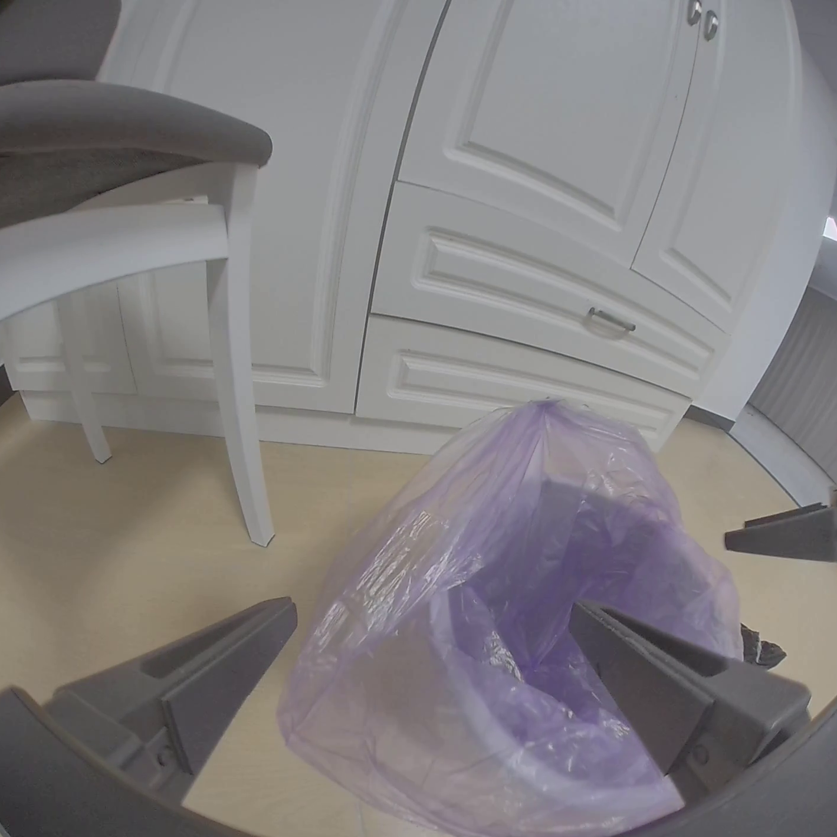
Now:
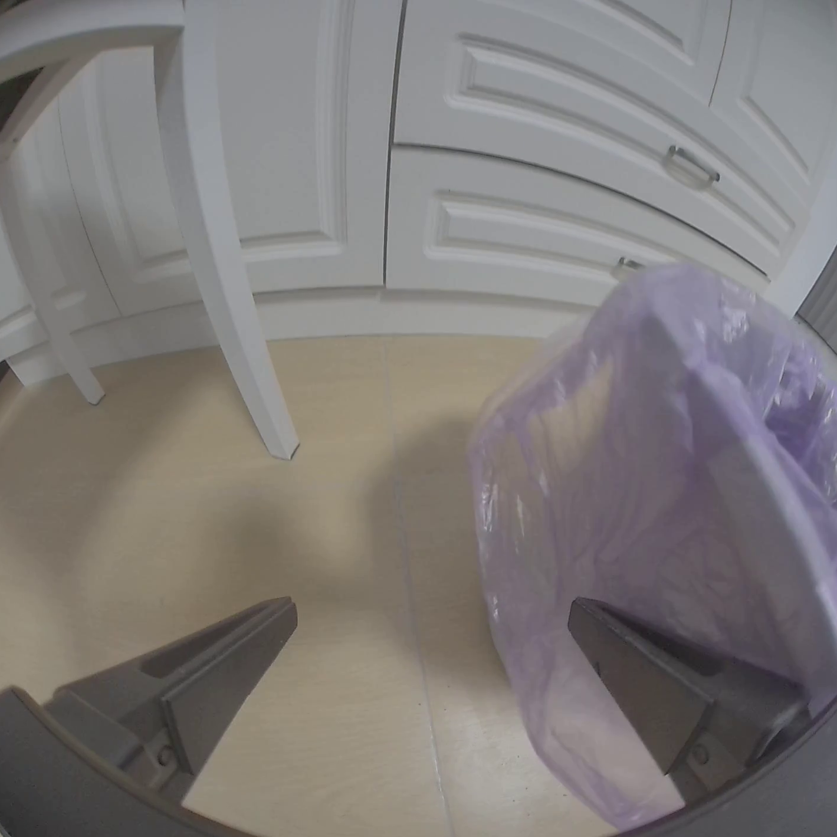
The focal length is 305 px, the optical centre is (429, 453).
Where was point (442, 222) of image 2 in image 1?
[402, 372]
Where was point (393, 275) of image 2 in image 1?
[361, 407]
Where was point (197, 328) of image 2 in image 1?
[200, 420]
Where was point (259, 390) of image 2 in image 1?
[253, 498]
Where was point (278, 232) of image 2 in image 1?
[277, 364]
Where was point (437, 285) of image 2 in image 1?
[395, 417]
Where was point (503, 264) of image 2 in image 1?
[448, 404]
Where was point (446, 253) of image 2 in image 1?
[404, 395]
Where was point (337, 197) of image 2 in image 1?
[325, 347]
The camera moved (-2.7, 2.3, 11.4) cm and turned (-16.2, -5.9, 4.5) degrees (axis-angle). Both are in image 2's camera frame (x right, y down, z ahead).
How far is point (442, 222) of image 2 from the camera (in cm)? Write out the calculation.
Match in image 1: (402, 372)
Lens distortion: too large to triangulate
Estimated depth: about 32.0 cm
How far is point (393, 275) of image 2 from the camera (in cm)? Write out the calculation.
Match in image 1: (361, 407)
Lens distortion: too large to triangulate
Estimated depth: about 36.9 cm
